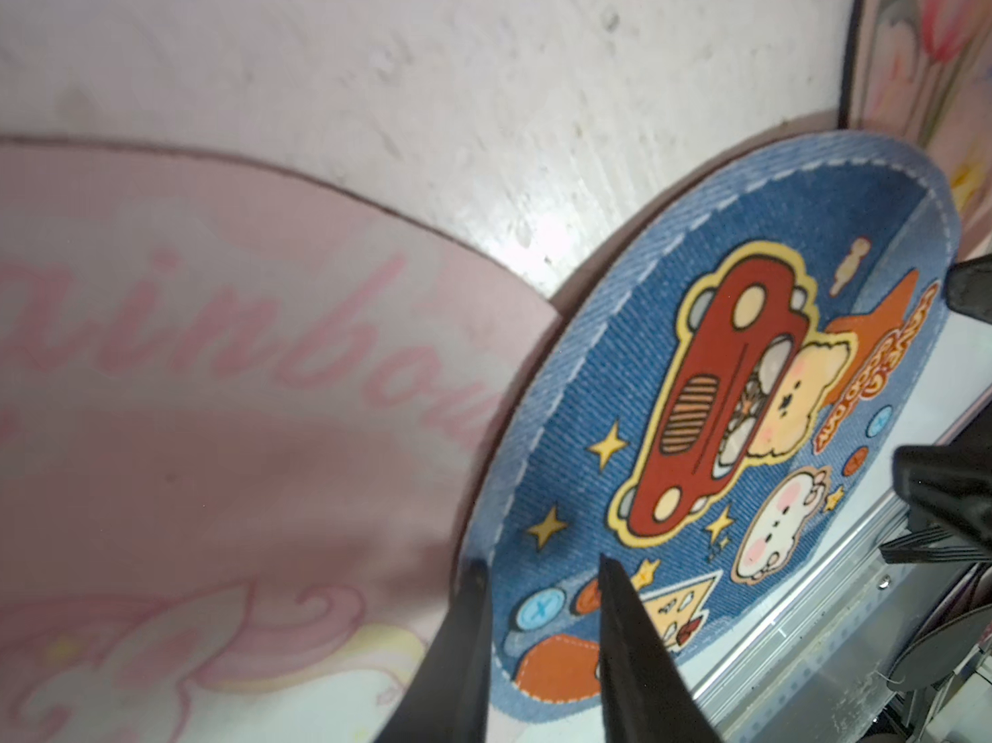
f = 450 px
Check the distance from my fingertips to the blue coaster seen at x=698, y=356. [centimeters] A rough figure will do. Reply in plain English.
The separation between the fingertips and the blue coaster seen at x=698, y=356 measures 6 cm.

